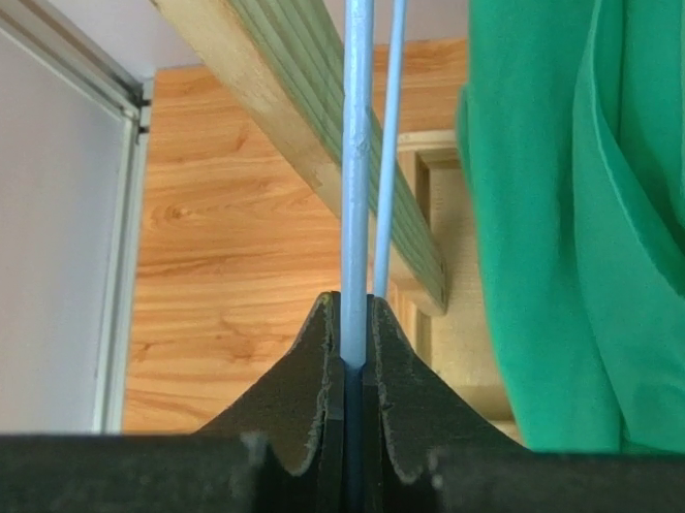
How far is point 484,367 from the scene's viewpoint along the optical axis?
52.1cm

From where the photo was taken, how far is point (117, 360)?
24.07 inches

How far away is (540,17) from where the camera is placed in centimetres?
23.4

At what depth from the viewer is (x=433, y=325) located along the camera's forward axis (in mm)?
539

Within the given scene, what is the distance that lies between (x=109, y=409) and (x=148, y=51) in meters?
0.33

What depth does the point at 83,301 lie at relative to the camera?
624 millimetres

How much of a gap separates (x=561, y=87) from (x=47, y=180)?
18.86 inches

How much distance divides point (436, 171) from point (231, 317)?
21.6cm

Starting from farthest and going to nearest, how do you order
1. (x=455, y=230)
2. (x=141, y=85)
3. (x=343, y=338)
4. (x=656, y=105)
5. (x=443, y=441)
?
(x=141, y=85) > (x=455, y=230) > (x=656, y=105) > (x=343, y=338) > (x=443, y=441)

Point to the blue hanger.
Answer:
(359, 79)

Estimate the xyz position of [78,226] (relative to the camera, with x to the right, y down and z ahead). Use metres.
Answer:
(-0.245, -0.028, 0.625)

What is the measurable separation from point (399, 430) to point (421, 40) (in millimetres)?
573

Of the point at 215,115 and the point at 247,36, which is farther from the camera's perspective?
the point at 215,115

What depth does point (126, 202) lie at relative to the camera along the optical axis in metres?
0.66

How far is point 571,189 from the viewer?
0.29m

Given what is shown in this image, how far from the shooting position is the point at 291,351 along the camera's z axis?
10.7 cm

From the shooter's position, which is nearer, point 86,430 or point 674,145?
point 674,145

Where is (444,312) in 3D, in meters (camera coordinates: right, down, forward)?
(0.081, 0.044, 0.533)
